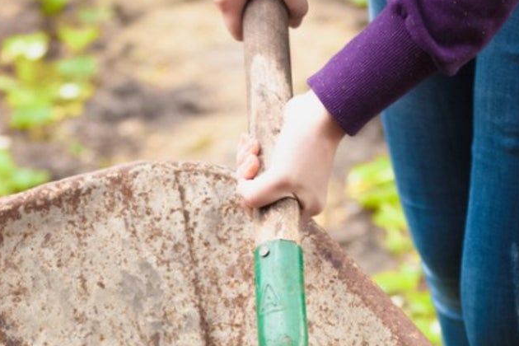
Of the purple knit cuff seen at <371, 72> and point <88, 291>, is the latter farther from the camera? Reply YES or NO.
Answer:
YES
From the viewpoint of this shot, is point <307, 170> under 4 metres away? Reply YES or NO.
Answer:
YES
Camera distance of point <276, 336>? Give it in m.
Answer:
Depth: 1.79 metres.
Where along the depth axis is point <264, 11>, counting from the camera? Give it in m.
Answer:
Its depth is about 1.89 metres.
